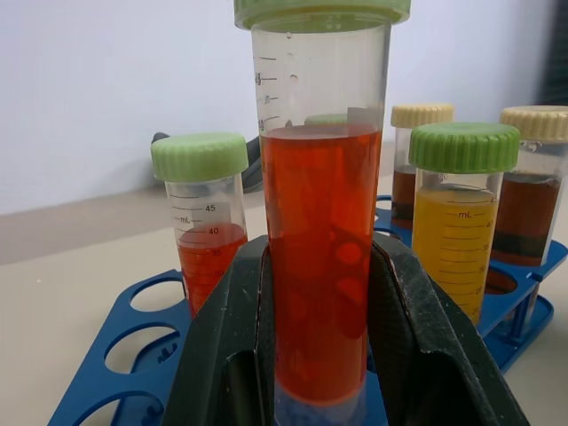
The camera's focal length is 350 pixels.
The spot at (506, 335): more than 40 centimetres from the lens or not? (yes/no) No.
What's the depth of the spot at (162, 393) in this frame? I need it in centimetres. It's about 11.5 centimetres away.
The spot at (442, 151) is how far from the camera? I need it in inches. 4.6 inches from the camera.
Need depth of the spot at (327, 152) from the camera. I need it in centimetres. The camera is 7.3 centimetres from the spot at (327, 152).
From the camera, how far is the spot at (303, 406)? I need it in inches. 3.9 inches, roughly.
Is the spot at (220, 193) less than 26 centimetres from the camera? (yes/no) Yes.
